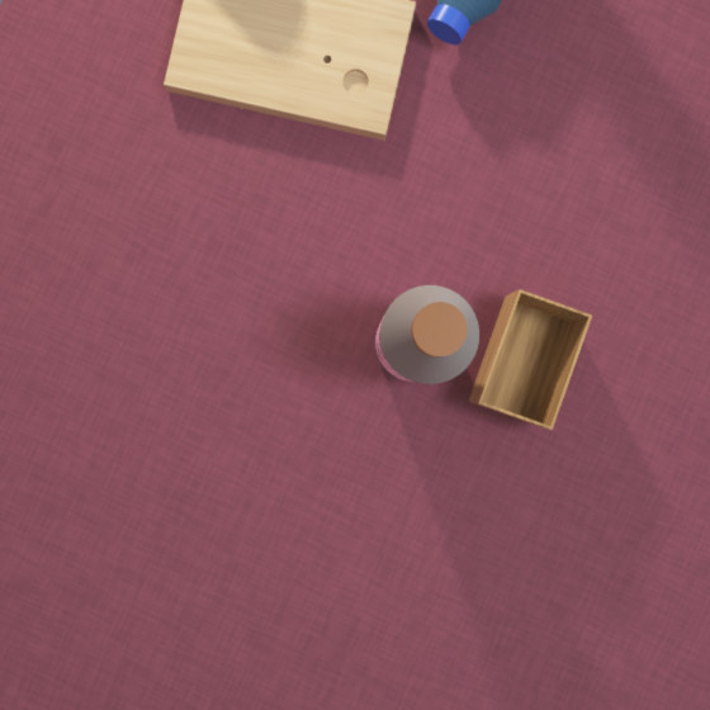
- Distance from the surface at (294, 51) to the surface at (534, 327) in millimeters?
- 286 mm
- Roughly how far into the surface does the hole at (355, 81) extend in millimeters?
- 5 mm
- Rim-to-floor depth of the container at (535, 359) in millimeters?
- 51 mm
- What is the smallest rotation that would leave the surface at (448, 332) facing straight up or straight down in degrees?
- 0 degrees
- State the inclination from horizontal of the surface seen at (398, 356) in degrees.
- 65 degrees
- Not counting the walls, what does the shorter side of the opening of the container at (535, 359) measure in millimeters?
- 52 mm
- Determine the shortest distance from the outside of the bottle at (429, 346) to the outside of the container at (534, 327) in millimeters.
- 25 mm
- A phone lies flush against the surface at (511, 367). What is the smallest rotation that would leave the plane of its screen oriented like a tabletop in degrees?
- 0 degrees
